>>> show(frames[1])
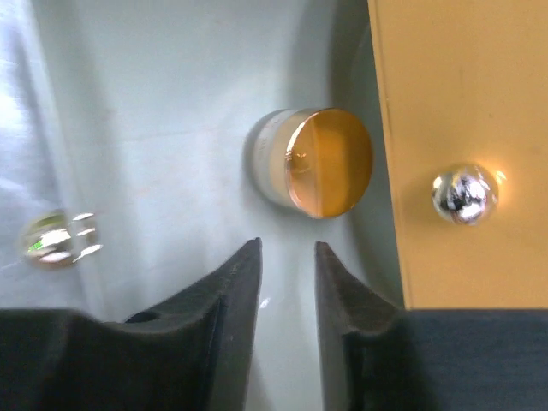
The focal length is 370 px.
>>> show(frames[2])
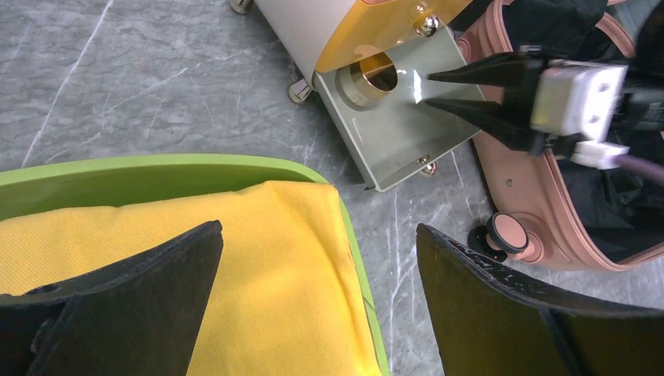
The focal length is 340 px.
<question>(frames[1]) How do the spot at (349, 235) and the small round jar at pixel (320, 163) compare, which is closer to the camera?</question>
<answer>small round jar at pixel (320, 163)</answer>
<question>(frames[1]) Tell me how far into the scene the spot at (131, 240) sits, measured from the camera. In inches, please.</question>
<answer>7.8</answer>
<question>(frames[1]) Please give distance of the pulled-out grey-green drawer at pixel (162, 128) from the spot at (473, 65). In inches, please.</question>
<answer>6.0</answer>
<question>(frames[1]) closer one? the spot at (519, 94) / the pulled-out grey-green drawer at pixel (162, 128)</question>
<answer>spot at (519, 94)</answer>
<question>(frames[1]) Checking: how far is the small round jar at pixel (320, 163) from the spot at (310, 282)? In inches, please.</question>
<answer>3.8</answer>
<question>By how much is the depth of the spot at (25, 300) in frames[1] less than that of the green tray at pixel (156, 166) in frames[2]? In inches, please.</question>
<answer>2.0</answer>
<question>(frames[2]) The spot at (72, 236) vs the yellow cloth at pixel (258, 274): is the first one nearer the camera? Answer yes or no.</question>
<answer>yes</answer>
